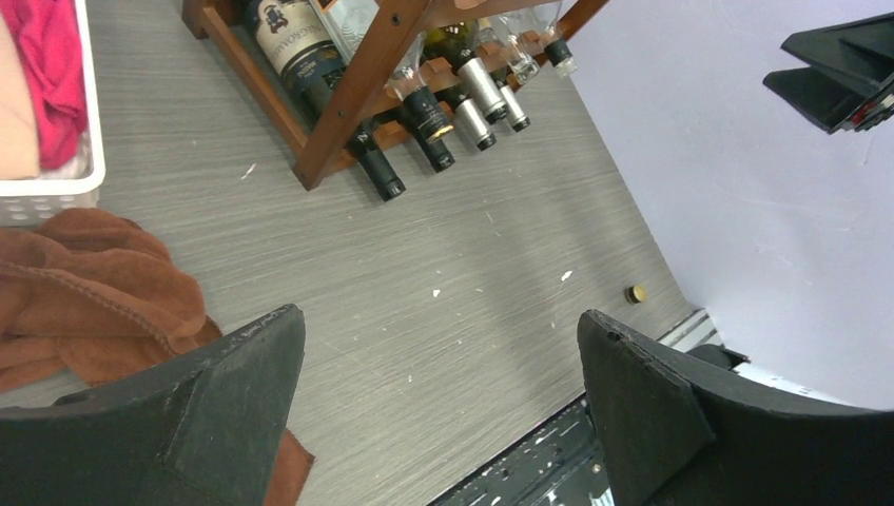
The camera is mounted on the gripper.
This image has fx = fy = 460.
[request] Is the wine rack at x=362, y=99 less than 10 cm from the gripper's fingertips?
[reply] No.
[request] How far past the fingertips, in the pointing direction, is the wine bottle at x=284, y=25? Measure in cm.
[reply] 39 cm.
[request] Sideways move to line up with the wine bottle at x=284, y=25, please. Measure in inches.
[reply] 6 in left.
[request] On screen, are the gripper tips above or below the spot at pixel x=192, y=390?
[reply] Above.
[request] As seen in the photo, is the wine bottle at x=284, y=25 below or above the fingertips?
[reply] Above.
